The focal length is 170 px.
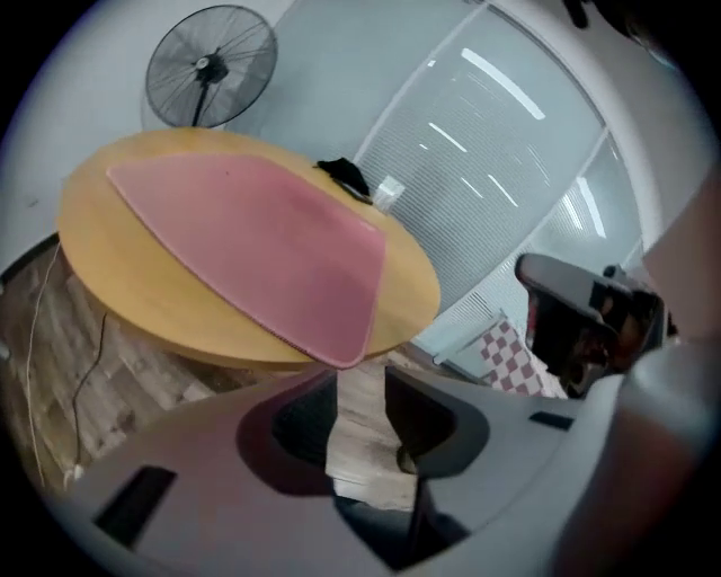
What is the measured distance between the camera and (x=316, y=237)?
223mm

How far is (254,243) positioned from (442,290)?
44.57 inches

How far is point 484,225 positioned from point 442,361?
43.52 inches

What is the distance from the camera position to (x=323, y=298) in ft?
0.529

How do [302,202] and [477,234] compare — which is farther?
[477,234]

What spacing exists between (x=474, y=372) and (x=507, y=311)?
2.328 ft

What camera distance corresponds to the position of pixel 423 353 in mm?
1342

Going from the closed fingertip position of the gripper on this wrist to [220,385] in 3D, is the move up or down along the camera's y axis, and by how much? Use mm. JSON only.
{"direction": "down", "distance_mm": 364}

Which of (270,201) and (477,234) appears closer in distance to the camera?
(270,201)

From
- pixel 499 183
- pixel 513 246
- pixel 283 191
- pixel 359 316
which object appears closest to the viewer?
pixel 359 316

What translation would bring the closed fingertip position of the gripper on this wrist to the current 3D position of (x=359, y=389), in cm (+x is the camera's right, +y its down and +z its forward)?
(-1.7, 49.4, 73.7)

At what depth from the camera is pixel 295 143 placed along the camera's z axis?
78.0 centimetres

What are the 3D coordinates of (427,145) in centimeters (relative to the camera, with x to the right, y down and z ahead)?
(33.9, -73.7, 69.0)

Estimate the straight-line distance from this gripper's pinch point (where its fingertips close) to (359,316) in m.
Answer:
0.068

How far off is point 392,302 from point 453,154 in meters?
0.949

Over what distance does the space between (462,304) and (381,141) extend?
113.5 centimetres

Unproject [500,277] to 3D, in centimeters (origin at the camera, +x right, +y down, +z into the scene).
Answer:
(92.1, -7.4, 94.2)

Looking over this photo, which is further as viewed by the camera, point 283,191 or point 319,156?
point 319,156

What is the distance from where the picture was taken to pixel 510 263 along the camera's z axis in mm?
879

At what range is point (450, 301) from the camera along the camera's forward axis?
1.106 metres

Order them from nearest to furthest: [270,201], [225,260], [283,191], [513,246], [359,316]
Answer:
[225,260] → [359,316] → [270,201] → [283,191] → [513,246]

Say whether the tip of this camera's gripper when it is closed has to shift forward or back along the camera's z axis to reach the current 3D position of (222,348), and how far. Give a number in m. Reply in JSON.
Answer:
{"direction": "back", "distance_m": 0.021}

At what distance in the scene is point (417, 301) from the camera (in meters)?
0.281

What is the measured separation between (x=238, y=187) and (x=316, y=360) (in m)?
0.260

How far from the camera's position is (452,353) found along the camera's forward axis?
1.282m

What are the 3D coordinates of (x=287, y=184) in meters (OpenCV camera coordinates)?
(-0.152, -0.217, 0.303)

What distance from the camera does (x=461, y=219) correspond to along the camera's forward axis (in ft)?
2.766
